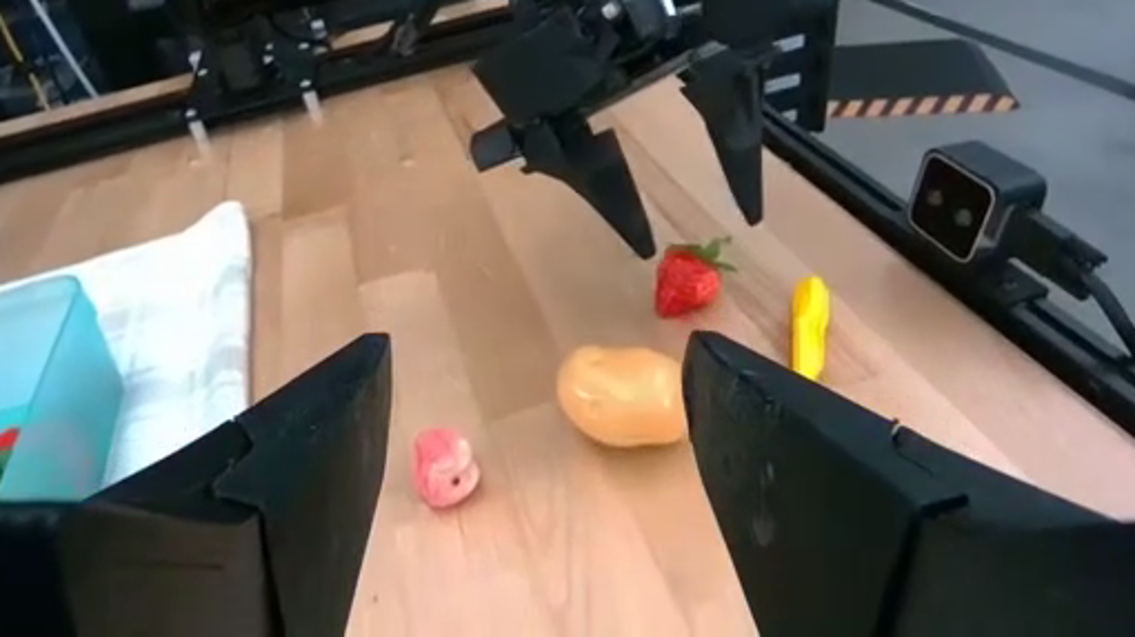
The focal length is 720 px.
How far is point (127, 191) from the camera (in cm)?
59.3
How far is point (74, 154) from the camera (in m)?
0.663
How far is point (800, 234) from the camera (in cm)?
40.0
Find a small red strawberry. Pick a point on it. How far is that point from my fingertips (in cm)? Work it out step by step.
Where the fingertips would meet: at (542, 371), depth ~ 11.0 cm
Small red strawberry: at (687, 271), depth ~ 35.0 cm
Forward = object depth - fingertip depth = 35.0 - 11.0 = 24.0 cm
Right of the fingertips ~ 9.3 cm
Down from the fingertips ~ -0.6 cm
Distance = sqrt(forward**2 + right**2 + down**2) = sqrt(24.0**2 + 9.3**2 + (-0.6)**2) = 25.7 cm
